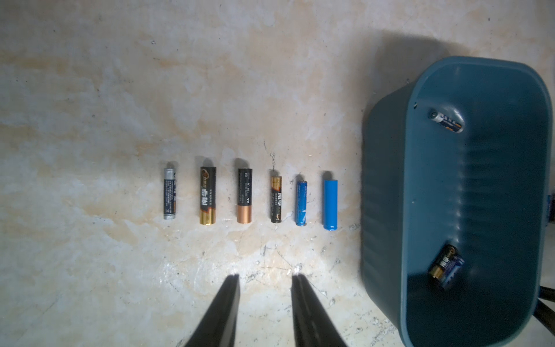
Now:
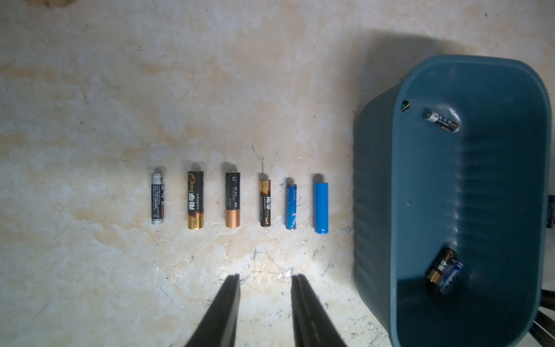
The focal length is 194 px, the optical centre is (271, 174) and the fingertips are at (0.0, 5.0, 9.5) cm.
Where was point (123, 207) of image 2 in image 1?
[134, 202]
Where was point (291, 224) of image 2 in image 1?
[301, 220]
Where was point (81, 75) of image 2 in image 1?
[94, 67]
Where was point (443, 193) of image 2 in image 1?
[446, 192]
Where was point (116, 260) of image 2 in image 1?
[127, 255]
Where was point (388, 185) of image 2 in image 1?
[401, 182]
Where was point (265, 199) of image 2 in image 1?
[276, 196]
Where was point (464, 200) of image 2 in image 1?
[466, 199]
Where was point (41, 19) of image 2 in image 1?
[53, 9]
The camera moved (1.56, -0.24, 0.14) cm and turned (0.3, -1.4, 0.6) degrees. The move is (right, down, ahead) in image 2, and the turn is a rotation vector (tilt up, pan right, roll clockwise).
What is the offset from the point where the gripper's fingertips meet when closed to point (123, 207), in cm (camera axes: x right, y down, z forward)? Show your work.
Match in image 1: (134, 202)
Lens distortion: small
Corrected for the turn = (134, 202) rotated by (-0.3, 1.4, -0.6) degrees = (141, 204)
Parallax in x = 141 − 123 = 18 px
Pixels from centre = 141 − 271 = -130 px
Depth = (focal length × move right − pixels from centre × move ahead) ÷ parallax = (194 × 1.56 − (-130) × 0.14) ÷ 18 = (302.64 − (-18.2)) ÷ 18 = 320.84 ÷ 18 = 17.8 cm
Right of the camera ≈ -13.5 cm
Down from the camera ≈ 2.9 cm
Offset = (right, down, depth) − fingertips = (-13.5, 2.9, 17.8) − (0.0, 5.0, 9.5) = (-13.5, -2.1, 8.3) cm
Between the fingers? no
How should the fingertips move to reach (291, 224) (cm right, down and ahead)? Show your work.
Match in image 1: (301, 220)
Lens distortion: small
Corrected for the turn = (301, 220) rotated by (-0.3, 1.4, -0.6) degrees = (306, 221)
Parallax in x = 306 − 291 = 15 px
Pixels from centre = 306 − 271 = 35 px
Depth = (focal length × move right − pixels from centre × move ahead) ÷ parallax = (194 × 1.56 − 35 × 0.14) ÷ 15 = (302.64 − 4.9) ÷ 15 = 297.74 ÷ 15 = 19.8 cm
Right of the camera ≈ 2.1 cm
Down from the camera ≈ 4.8 cm
Offset = (right, down, depth) − fingertips = (2.1, 4.8, 19.8) − (0.0, 5.0, 9.5) = (2.1, -0.2, 10.3) cm
Between the fingers? no
